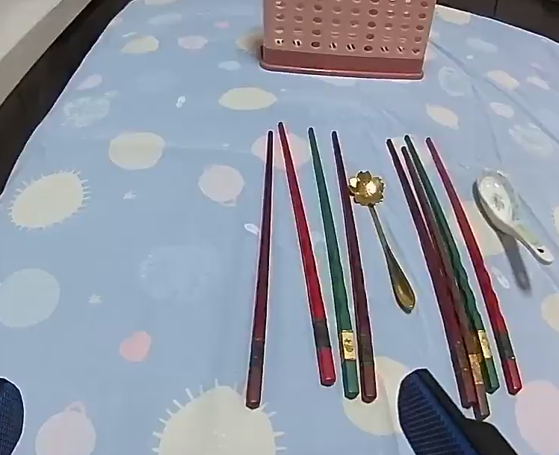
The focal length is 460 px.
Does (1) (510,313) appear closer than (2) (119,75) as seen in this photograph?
Yes

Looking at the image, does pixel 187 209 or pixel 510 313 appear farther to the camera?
pixel 187 209

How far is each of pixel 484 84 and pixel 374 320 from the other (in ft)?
1.21

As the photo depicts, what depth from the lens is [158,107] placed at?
0.42 metres

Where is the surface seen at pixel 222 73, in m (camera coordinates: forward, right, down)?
(0.471, -0.058, -0.164)

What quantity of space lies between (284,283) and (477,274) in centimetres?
13.6

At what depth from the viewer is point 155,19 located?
1.876 ft

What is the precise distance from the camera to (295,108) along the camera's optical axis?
1.392 feet

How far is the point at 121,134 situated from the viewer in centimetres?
38.8

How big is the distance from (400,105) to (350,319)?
260 mm

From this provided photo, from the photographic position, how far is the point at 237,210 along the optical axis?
328 millimetres

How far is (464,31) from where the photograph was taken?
60.5 centimetres

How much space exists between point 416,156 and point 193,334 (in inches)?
9.58

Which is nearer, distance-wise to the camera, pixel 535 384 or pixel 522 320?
pixel 535 384

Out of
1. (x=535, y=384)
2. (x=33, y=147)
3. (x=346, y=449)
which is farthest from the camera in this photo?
(x=33, y=147)

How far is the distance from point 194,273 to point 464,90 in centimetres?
37.5

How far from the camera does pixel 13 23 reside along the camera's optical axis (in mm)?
458

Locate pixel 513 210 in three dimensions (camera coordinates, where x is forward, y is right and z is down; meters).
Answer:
(0.340, 0.191, -0.015)

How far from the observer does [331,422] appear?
22.5 centimetres

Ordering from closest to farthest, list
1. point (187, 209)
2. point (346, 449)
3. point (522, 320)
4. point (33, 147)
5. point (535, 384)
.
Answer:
point (346, 449)
point (535, 384)
point (522, 320)
point (187, 209)
point (33, 147)

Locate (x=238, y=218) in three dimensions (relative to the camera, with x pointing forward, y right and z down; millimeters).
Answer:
(322, -29, -7)

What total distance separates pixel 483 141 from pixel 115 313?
14.11 inches

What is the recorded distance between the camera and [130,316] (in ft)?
0.86
